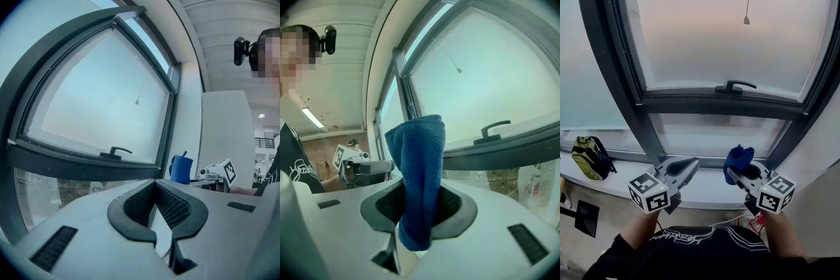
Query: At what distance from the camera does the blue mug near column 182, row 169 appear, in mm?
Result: 152
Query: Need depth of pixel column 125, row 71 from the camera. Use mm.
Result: 424
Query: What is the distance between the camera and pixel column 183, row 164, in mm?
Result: 154
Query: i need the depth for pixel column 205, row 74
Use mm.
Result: 998
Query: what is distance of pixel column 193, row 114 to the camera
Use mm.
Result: 657
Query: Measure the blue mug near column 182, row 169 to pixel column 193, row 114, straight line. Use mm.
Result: 720
